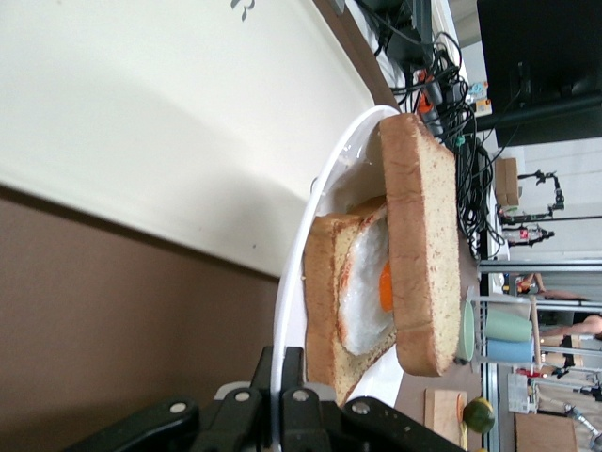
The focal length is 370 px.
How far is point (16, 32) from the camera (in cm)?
14.9
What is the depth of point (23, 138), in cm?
14.8
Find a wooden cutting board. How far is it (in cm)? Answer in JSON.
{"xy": [442, 421], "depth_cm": 66.3}
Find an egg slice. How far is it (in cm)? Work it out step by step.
Pixel: (364, 325)
Edge pixels: (365, 220), (365, 352)
Apparent size = 352 - 220 = 132 px
Real size ≈ 6.9 cm
Distance = focal length × real size / apparent size = 370 × 6.9 / 132 = 19.3 cm
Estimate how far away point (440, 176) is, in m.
0.190
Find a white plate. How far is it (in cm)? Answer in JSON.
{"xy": [352, 178], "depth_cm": 20.0}
